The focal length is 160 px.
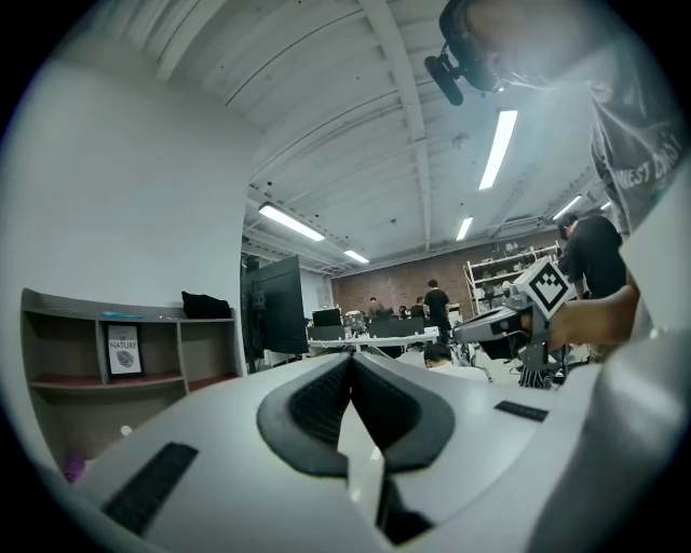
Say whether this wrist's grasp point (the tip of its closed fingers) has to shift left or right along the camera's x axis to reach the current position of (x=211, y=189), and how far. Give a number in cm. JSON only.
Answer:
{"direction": "left", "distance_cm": 79.6}

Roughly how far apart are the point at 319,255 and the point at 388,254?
1.944m

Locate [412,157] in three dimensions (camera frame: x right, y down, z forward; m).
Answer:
(0.808, -1.469, 1.668)

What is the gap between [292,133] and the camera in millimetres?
1222

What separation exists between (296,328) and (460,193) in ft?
10.771

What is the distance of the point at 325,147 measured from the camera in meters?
1.454

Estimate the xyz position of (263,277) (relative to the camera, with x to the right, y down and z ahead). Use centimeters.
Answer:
(-70.3, 0.5, 129.7)

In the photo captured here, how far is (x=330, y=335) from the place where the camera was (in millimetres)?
2678

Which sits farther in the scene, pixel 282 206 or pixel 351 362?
pixel 282 206

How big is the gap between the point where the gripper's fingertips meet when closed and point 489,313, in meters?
0.279

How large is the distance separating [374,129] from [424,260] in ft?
12.926

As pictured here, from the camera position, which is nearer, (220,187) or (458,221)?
(220,187)

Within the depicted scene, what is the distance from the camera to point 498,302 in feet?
10.156

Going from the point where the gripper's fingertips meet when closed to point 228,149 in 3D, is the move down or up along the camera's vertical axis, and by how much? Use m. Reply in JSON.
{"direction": "up", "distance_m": 0.942}

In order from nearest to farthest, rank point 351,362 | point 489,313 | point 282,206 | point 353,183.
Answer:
point 351,362, point 489,313, point 353,183, point 282,206

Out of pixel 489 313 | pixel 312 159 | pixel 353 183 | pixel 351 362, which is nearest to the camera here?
pixel 351 362

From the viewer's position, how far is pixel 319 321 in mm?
2853

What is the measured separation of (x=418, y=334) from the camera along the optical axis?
2.059 meters

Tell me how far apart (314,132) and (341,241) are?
2.692 meters

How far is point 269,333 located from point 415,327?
71.20 inches

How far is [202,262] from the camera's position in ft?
2.154

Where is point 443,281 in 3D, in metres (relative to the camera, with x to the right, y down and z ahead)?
(2.768, 0.141, 4.321)

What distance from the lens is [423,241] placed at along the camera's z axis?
4.244 metres

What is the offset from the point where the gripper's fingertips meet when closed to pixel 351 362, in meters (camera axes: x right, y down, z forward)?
(-0.005, 0.004, -0.009)

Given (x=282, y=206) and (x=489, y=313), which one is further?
(x=282, y=206)

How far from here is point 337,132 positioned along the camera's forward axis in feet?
4.249

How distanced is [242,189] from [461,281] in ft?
17.027
